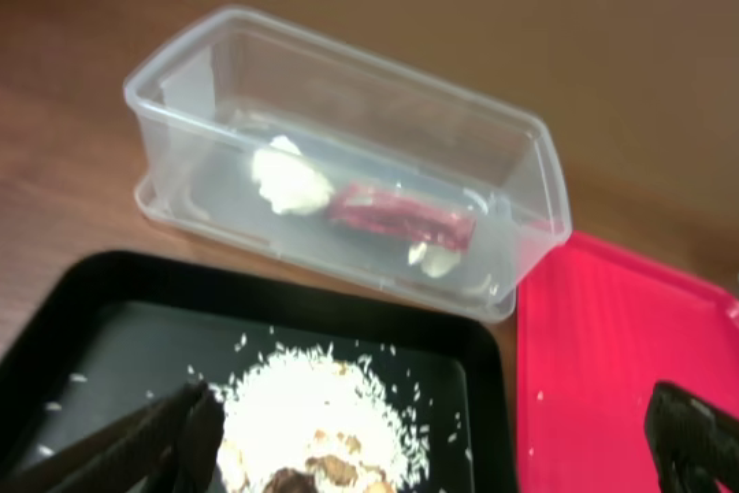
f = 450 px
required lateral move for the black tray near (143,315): Left.
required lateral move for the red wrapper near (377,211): Left.
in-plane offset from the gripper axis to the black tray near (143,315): Left by 18.6 centimetres, then down by 9.1 centimetres.
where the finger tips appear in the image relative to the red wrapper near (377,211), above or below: Below.
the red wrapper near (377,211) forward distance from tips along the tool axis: 22.5 centimetres.
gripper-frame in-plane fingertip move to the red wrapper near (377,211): Left by 4.1 centimetres, then down by 4.4 centimetres.
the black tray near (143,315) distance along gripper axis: 16.2 centimetres.
